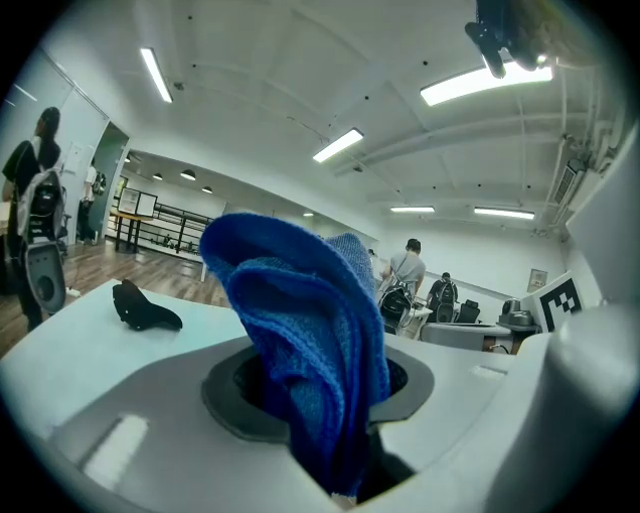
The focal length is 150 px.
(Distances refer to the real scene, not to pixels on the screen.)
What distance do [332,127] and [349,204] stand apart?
2.617 meters

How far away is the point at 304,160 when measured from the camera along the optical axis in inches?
149.57

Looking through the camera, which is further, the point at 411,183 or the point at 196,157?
the point at 411,183

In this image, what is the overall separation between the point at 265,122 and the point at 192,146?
1.767 metres

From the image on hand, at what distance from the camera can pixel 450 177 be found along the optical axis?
2.521 meters

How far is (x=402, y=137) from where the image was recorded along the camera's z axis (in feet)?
7.282

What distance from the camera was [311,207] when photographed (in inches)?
167.27

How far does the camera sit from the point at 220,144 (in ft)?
8.710

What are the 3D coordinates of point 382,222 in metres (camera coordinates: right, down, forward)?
(2.608, -1.417, 5.950)

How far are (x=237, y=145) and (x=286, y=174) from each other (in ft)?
4.638

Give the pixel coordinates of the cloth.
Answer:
(299,333)

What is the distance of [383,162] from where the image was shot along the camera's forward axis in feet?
10.208

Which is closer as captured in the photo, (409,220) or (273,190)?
(273,190)

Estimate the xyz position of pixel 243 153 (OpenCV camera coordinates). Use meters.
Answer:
(-1.838, -2.457, 2.980)

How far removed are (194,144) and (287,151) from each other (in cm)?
229.0

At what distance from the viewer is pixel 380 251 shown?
5.896m

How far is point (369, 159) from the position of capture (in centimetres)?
309.6

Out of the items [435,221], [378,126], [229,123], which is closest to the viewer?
[378,126]
